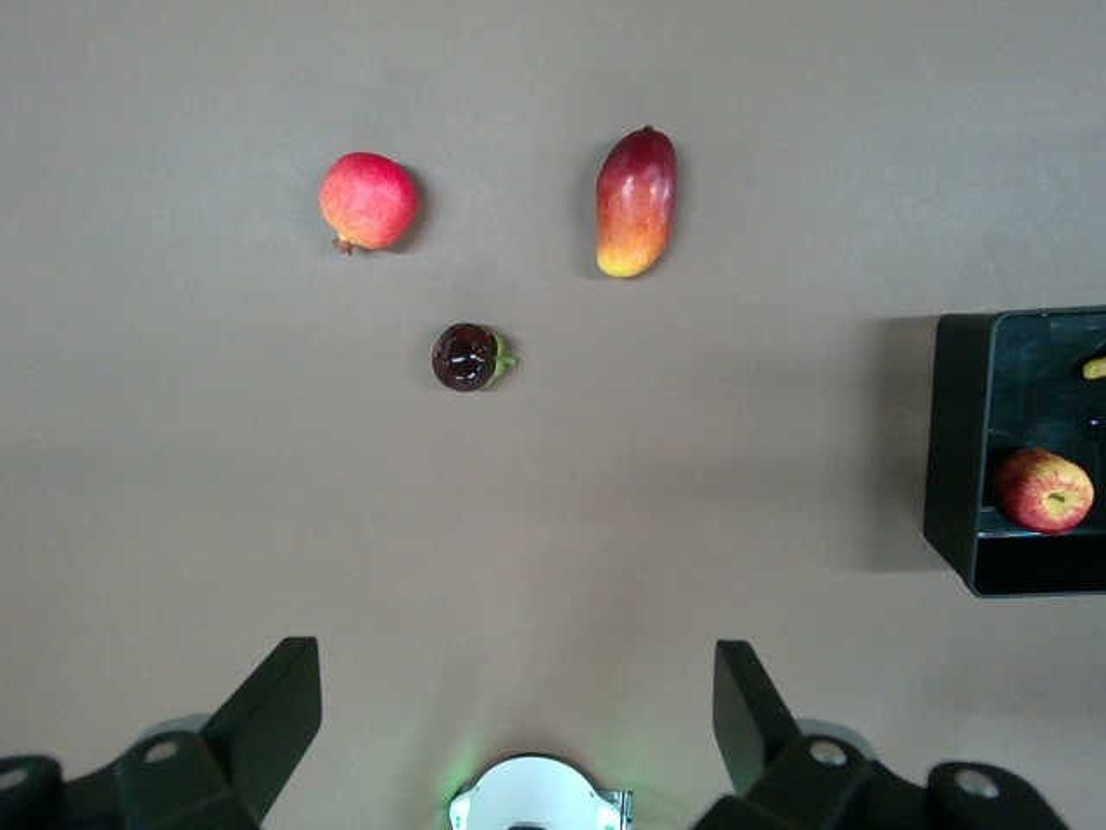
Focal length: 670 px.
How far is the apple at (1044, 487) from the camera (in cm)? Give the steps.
Physical size ~ 6.8 cm
Endpoints: (1024, 528), (1059, 457)
Size in pixels = sqrt((1059 - 1024)**2 + (528 - 457)**2) = 79 px
Distance from the camera = focal length * physical size / size in pixels = 670 * 6.8 / 79 = 57.7 cm
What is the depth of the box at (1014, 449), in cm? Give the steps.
Physical size ~ 25.6 cm
Endpoints: (1014, 312), (1014, 597)
Size in pixels = 597 - 312 = 285 px
Distance from the camera = focal length * physical size / size in pixels = 670 * 25.6 / 285 = 60.2 cm
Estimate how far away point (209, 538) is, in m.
0.693
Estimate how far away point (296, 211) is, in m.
0.616
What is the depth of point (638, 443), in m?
0.650
